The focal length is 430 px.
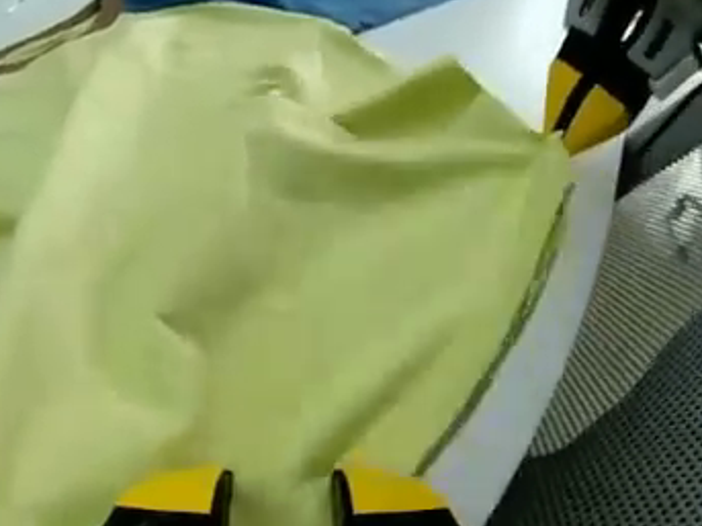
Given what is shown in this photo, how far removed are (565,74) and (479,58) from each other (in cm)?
11.6

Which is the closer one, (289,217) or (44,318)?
(44,318)

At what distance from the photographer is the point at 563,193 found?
0.205 m

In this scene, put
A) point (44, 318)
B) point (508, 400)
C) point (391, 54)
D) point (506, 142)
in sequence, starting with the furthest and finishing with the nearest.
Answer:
point (391, 54), point (506, 142), point (508, 400), point (44, 318)

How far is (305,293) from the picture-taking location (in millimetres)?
153

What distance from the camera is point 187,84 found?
22.0 cm

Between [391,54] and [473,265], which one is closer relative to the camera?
[473,265]

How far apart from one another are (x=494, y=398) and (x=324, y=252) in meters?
0.084

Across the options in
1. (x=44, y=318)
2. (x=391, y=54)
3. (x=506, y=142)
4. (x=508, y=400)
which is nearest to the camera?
(x=44, y=318)

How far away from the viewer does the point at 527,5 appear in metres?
0.435

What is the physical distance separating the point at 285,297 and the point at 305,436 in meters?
0.050

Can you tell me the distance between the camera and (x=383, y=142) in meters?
0.200

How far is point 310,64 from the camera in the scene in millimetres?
242

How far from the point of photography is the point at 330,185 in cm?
17.9

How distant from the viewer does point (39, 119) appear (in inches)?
7.66

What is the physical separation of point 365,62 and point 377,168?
0.115m

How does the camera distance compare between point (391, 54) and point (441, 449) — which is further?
point (391, 54)

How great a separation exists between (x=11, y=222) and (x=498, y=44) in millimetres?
375

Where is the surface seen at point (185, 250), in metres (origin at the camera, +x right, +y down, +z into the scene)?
(-0.059, -0.005, 0.146)

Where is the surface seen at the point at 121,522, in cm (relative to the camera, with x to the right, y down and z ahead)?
(-4.6, 5.6, 7.0)

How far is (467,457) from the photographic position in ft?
0.435

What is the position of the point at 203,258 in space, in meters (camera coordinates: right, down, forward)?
(-0.051, -0.002, 0.145)

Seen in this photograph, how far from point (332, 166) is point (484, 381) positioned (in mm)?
104
